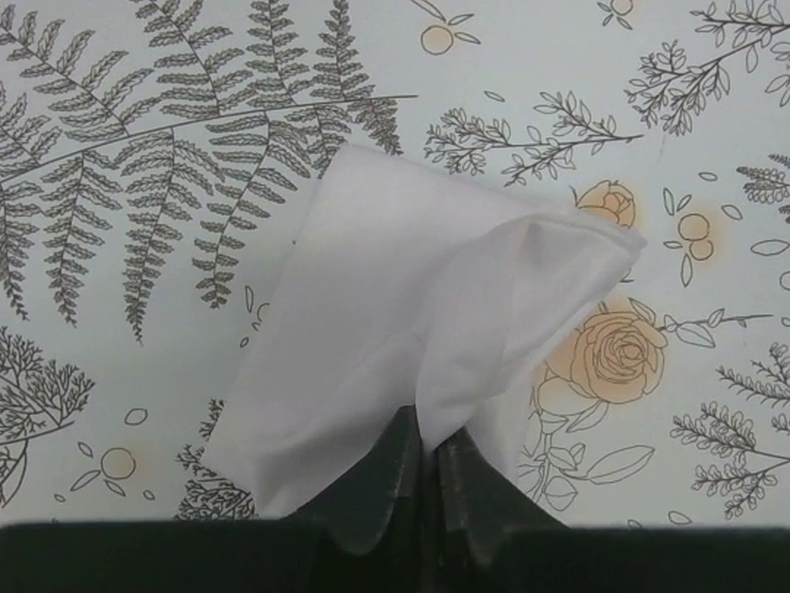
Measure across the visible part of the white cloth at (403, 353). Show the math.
Physical span ≈ 7.5 cm
Endpoints: (274, 297), (528, 408)
Span in the image = √((528 − 274)² + (408 − 297)²) = 277 px
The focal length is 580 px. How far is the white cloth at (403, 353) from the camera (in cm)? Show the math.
Depth = focal length × physical span / span in the image = 580 × 7.5 / 277 = 15.7 cm
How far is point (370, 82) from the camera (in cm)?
15.4
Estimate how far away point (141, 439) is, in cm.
15.4
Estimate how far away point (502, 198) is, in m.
0.153
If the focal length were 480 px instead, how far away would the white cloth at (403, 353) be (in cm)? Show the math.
Depth = focal length × physical span / span in the image = 480 × 7.5 / 277 = 13.0 cm
